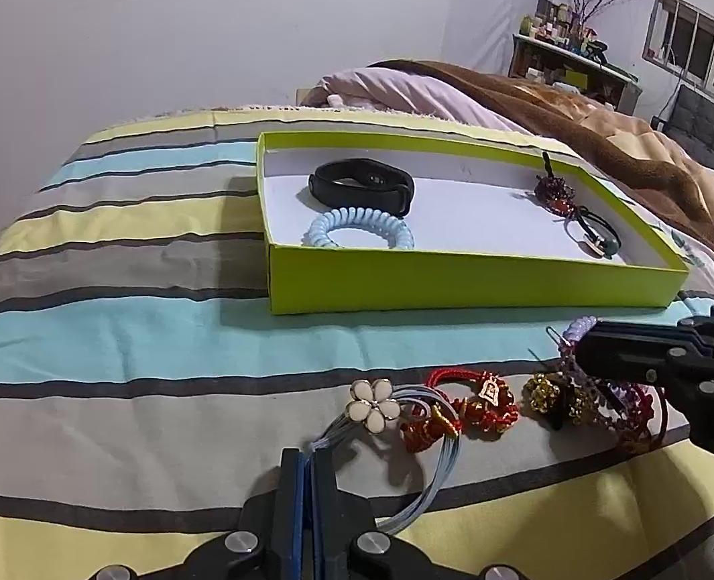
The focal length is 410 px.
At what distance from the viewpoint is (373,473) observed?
0.414 ft

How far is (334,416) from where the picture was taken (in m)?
0.141

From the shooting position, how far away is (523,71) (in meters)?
2.134

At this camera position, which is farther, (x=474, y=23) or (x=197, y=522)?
(x=474, y=23)

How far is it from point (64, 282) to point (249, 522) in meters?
0.166

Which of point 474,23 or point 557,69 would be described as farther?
point 557,69

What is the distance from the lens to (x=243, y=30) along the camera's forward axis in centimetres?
109.8

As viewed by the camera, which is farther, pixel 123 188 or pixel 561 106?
pixel 561 106

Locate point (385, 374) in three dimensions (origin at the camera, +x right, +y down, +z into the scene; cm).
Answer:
(1.2, 3.3, 15.9)

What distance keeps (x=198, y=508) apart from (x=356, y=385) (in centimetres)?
6.5

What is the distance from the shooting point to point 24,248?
0.193 m

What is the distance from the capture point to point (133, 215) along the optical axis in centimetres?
22.8

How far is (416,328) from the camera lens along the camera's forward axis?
181mm

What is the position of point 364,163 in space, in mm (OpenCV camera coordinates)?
(6, -87, 273)

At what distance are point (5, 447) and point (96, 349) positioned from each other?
5.8cm

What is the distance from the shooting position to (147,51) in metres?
0.939

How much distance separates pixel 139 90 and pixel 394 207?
1.132m

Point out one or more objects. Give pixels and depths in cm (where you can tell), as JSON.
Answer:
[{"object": "white flower", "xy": [372, 408], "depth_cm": 12.9}, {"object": "brown blanket", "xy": [650, 166]}]
